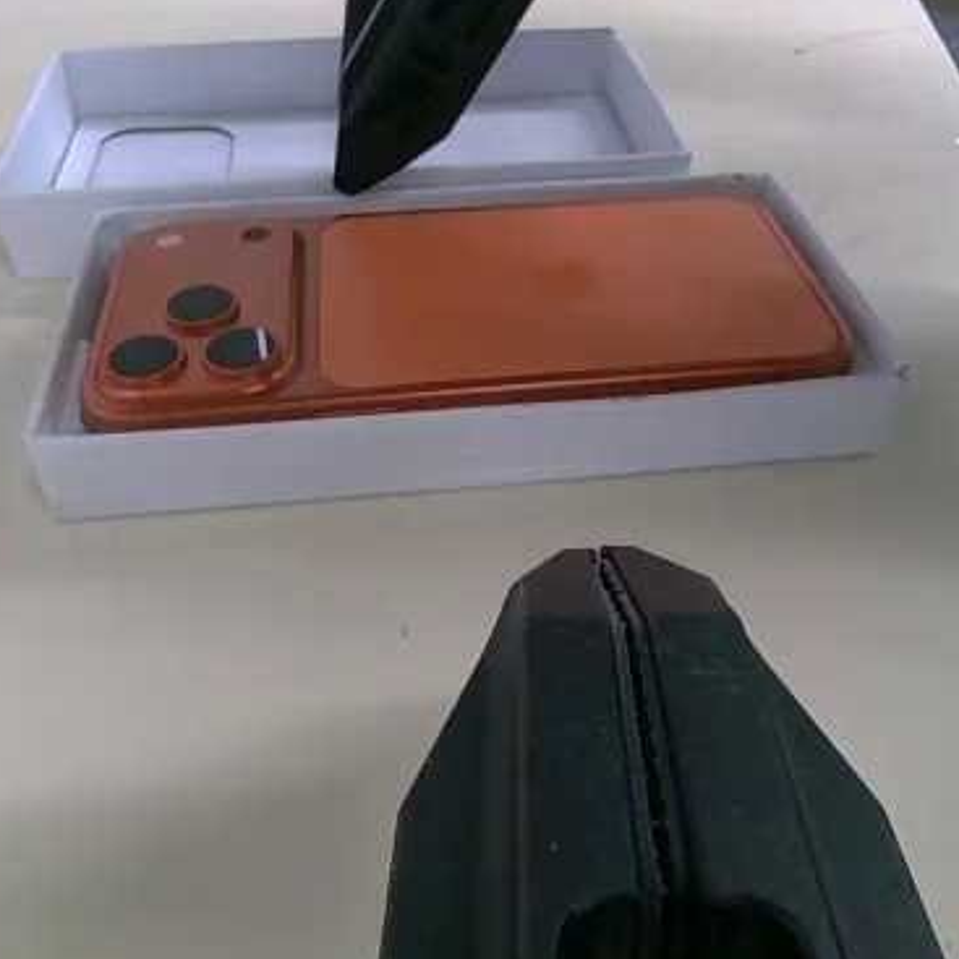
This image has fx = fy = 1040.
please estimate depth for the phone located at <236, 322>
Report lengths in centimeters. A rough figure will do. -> 22
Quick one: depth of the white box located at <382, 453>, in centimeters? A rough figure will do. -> 20
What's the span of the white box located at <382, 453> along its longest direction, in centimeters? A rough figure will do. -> 18
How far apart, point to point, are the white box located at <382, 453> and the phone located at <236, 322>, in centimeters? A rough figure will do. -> 4
